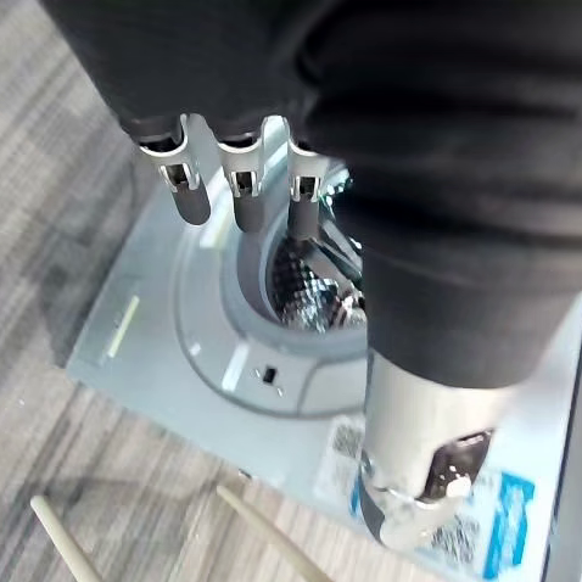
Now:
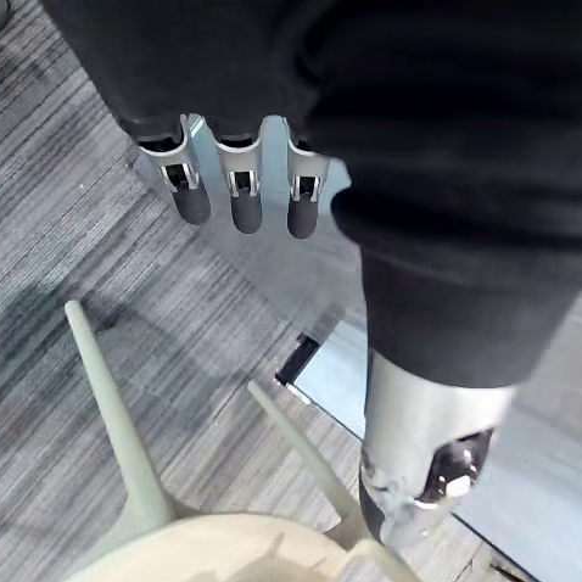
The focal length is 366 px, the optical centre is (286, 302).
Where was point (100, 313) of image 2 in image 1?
[64, 494]
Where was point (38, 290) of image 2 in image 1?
[3, 502]
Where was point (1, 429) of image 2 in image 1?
out of view
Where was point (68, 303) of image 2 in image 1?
[33, 500]
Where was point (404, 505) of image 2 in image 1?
on the gripper
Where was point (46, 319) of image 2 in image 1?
[17, 522]
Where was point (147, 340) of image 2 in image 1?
[112, 496]
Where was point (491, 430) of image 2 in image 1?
on the gripper
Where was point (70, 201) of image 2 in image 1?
[14, 418]
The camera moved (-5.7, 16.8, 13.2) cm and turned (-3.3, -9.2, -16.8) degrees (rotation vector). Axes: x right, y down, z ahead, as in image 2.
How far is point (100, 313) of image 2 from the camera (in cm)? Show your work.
In image 1: (64, 494)
Lens distortion: small
With the camera's turn undone = (64, 494) rotated by (3.3, 9.2, 16.8) degrees = (104, 397)
Parallax in y = 397 - 313 = 84 px
Pixels from centre = 397 - 302 = 95 px
Depth = (focal length * move down - pixels from centre * move ahead) / parallax = (366 * 16.8 - 95 * 13.2) / 84 = (6148.8 - 1254) / 84 = 4894.8 / 84 = 58.3 cm
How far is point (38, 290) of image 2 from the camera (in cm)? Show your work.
In image 1: (3, 502)
Lens distortion: small
With the camera's turn undone = (3, 502) rotated by (3.3, 9.2, 16.8) degrees = (56, 386)
Parallax in y = 386 - 290 = 96 px
Pixels from centre = 386 - 302 = 84 px
Depth = (focal length * move down - pixels from centre * move ahead) / parallax = (366 * 16.8 - 84 * 13.2) / 96 = (6148.8 - 1108.8) / 96 = 5040 / 96 = 52.5 cm
